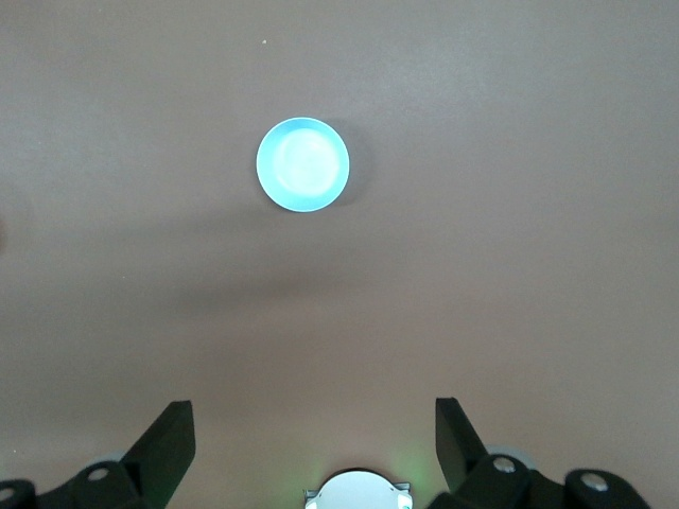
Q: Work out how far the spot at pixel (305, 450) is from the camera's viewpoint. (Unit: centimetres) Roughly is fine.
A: 69
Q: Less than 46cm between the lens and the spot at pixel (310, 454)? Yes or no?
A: No
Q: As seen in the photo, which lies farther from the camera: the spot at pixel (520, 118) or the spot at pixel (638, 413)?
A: spot at pixel (638, 413)
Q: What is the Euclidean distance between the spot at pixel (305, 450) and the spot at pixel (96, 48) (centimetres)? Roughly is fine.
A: 68
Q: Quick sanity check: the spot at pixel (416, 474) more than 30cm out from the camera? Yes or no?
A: Yes
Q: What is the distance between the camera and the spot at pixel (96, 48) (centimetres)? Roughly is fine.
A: 54
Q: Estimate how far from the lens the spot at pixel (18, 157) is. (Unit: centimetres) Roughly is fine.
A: 58
